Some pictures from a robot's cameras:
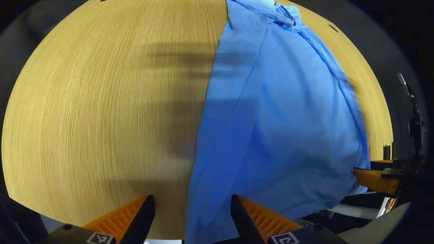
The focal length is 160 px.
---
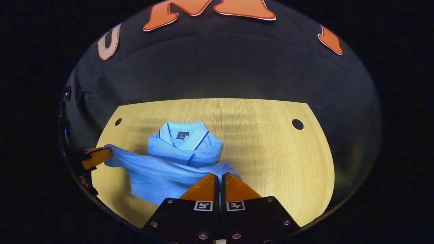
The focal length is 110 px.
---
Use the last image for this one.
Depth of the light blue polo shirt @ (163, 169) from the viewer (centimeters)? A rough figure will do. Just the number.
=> 17
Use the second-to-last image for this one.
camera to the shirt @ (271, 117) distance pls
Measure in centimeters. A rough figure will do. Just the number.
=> 17
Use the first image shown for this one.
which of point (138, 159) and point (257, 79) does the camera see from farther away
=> point (257, 79)
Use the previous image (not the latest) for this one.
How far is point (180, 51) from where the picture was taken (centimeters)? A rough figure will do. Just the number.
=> 17
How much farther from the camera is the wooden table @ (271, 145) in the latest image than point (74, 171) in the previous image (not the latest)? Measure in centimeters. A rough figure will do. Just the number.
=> 18
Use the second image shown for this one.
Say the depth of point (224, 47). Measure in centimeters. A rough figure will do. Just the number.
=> 23
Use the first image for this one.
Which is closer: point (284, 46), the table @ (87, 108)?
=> table @ (87, 108)
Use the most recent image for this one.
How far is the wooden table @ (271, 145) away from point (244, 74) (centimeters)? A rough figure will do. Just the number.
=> 28
